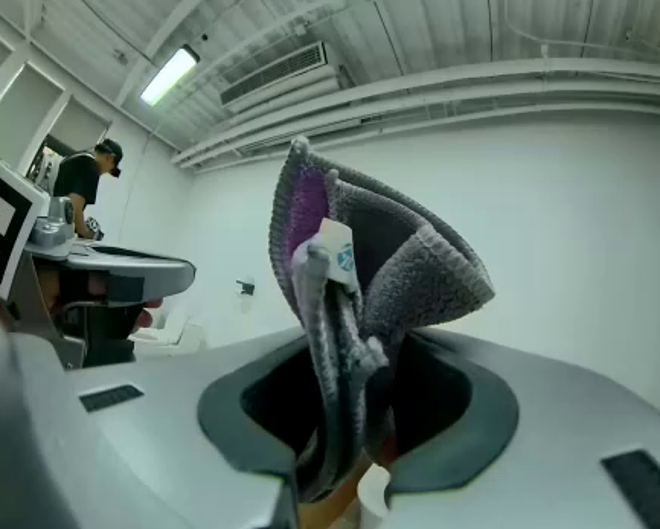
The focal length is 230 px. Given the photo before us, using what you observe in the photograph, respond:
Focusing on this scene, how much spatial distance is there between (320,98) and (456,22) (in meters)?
1.111

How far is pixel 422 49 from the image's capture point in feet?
3.534

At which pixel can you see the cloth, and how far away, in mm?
(374, 267), 93 mm

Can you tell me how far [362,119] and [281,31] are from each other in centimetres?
97.7

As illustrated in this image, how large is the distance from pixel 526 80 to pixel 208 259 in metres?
3.255

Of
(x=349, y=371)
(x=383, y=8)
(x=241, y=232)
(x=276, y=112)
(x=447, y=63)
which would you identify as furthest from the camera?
(x=241, y=232)

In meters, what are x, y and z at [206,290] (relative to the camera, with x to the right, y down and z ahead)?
(-1.299, 0.305, 2.380)

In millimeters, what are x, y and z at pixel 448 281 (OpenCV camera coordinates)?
(40, 7, 73)

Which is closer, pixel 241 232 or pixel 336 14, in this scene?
pixel 336 14

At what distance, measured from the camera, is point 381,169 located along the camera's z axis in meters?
1.646

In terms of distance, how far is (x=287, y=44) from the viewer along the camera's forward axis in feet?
4.164

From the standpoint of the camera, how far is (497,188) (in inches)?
46.71

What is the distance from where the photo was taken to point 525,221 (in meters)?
1.078

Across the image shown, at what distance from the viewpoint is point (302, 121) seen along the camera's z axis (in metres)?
1.705

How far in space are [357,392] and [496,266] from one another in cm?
142.4

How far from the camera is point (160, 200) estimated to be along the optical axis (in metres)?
2.823

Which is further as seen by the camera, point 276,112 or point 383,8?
point 276,112

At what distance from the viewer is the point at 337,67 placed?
1.287 metres
